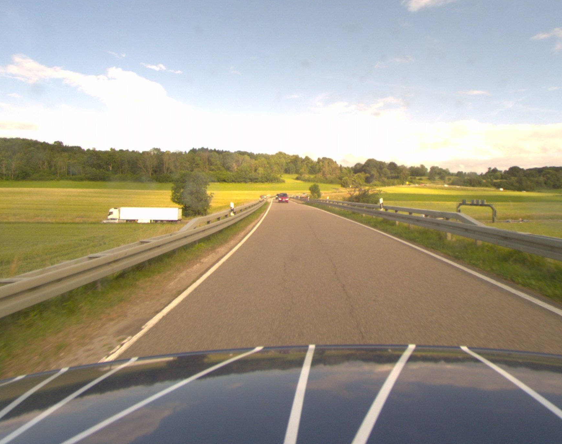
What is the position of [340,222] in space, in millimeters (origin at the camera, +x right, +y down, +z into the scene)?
(3472, 30, 16426)

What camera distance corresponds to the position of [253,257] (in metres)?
8.31

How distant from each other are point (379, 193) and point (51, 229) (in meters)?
56.5

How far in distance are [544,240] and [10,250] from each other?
63.8 metres

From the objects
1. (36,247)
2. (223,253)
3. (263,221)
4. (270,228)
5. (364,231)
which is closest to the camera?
(223,253)

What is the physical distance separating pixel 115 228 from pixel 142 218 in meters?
19.3

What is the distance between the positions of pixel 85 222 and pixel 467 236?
75.1 meters

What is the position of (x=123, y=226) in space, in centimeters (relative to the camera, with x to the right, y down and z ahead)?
(-2921, 65, 5978)

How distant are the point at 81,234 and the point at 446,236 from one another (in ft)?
183

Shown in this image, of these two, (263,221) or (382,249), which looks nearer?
(382,249)

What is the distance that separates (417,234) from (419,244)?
1402 millimetres

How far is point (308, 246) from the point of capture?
949cm

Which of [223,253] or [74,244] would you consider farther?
[74,244]

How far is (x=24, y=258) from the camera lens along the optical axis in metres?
32.0

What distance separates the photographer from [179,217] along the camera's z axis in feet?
248

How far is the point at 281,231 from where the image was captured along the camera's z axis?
43.6 feet

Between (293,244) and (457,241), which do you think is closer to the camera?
(457,241)

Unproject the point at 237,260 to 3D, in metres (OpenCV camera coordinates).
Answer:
(-1.05, 0.97, 7.85)

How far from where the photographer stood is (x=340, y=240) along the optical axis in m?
10.3

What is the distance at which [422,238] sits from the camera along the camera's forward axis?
8.93 meters

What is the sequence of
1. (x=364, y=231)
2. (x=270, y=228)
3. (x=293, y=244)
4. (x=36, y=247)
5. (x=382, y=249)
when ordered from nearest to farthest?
(x=382, y=249) < (x=293, y=244) < (x=364, y=231) < (x=270, y=228) < (x=36, y=247)

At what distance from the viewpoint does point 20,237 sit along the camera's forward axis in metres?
47.5

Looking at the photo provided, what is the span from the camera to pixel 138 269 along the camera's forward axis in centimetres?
546
